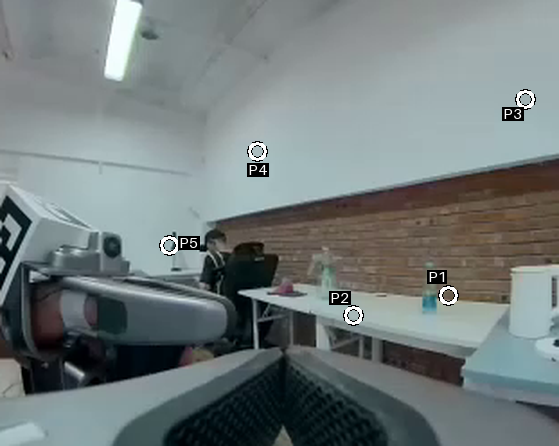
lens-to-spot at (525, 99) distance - 0.8 m
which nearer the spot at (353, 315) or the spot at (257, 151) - The spot at (353, 315)
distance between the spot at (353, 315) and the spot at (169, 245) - 2.8 m
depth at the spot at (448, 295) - 1.2 m
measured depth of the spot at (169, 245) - 3.3 m
